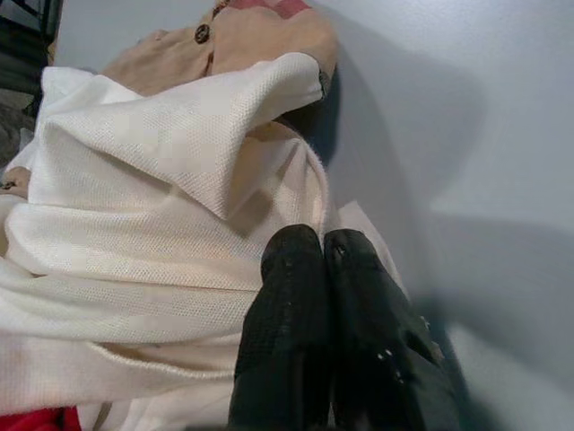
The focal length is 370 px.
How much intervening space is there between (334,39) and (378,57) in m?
0.02

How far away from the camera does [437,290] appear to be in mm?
108

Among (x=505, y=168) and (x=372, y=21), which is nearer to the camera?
(x=505, y=168)

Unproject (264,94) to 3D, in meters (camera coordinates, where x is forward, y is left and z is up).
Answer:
(0.090, 0.006, 0.031)

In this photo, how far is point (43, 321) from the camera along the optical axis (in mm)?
113

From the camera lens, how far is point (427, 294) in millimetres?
110

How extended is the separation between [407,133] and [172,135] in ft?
0.24

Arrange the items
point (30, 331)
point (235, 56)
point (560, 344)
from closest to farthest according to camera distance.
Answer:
point (560, 344) < point (30, 331) < point (235, 56)

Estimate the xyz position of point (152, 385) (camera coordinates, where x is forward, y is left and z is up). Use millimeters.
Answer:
(111, 42, -51)

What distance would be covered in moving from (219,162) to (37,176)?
0.08m

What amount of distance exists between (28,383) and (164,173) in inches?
3.59

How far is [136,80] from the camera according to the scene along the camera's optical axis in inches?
7.12

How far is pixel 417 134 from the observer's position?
0.382ft

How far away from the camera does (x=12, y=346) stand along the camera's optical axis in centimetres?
12.1

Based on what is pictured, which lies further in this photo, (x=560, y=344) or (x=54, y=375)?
(x=54, y=375)

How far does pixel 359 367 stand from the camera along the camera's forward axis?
0.204ft

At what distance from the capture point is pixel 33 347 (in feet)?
0.39

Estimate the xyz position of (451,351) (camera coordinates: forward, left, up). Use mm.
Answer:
(103, -47, -38)

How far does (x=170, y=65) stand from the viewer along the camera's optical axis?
0.18 m

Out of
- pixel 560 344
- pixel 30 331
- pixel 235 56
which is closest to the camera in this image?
pixel 560 344

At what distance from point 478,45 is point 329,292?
9.1 centimetres

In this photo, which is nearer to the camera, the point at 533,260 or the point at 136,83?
the point at 533,260

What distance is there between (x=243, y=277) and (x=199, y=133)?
43 mm
